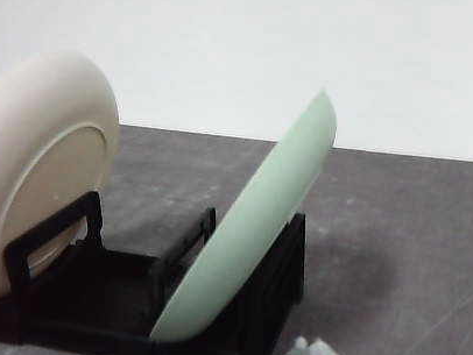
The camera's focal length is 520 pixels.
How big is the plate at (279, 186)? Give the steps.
True size ≈ 16.7 cm
Edge pixels: (171, 340), (332, 110)
Apparent size = √((332 - 171)² + (340 - 110)²) = 281 px
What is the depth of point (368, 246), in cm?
53.1
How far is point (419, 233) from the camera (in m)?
0.561
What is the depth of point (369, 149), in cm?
80.1
